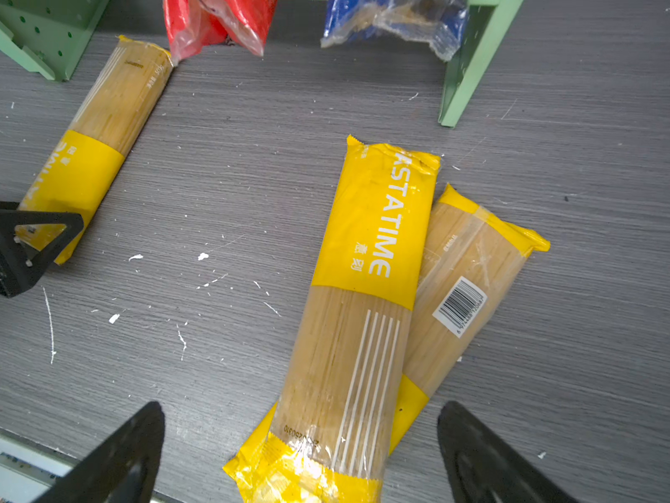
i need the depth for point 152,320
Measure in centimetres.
It's about 25.7 cm away.
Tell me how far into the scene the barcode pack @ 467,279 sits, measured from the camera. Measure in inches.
The camera is 9.1 in from the barcode pack @ 467,279.
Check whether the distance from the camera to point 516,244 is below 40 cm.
Yes.
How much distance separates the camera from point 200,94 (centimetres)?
Approximately 32.9 cm.
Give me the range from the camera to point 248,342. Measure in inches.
Estimated at 9.8 in.
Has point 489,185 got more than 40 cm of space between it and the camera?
No.
